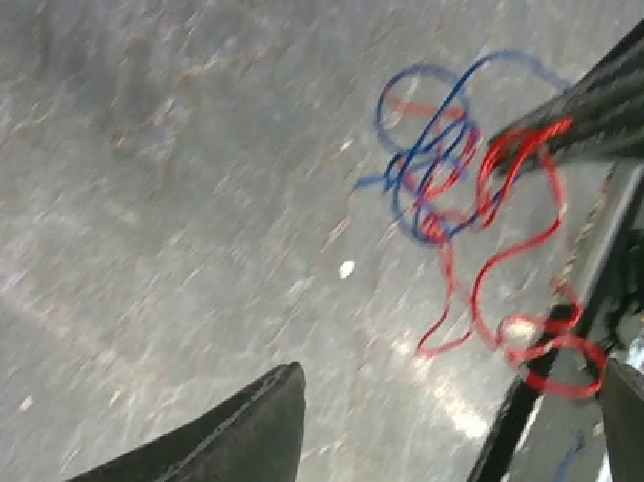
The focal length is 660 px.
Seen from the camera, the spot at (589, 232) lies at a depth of 18 inches.
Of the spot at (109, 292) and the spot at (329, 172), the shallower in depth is the spot at (109, 292).
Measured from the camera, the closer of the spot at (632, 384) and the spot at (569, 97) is the spot at (632, 384).
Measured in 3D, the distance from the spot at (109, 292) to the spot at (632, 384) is 7 inches.
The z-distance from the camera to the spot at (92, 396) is 9 inches.
